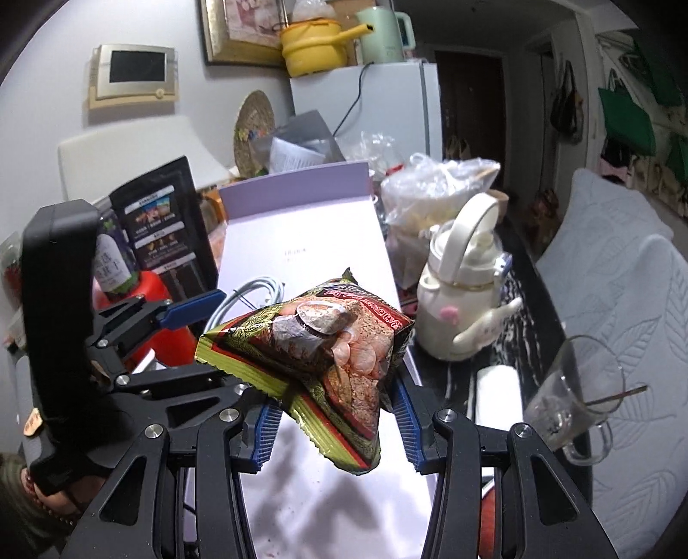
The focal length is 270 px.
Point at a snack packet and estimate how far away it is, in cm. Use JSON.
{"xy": [321, 352], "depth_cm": 8.4}
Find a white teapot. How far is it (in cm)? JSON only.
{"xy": [459, 319], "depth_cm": 24.3}
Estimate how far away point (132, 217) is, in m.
0.280
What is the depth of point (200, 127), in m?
0.514
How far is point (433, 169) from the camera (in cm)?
33.0
